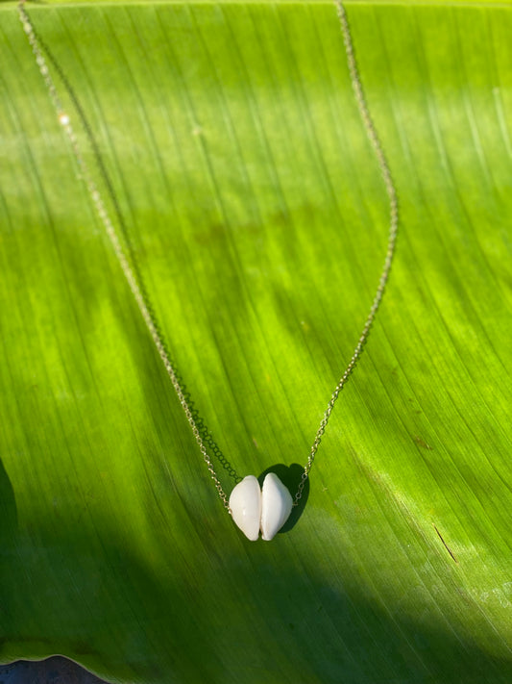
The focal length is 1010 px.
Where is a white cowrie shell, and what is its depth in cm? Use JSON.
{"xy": [274, 506], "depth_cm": 22.5}
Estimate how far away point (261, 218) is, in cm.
26.4
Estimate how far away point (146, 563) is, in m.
0.221
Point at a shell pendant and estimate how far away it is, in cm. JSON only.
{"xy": [260, 506], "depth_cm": 22.5}
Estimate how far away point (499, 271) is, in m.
0.263
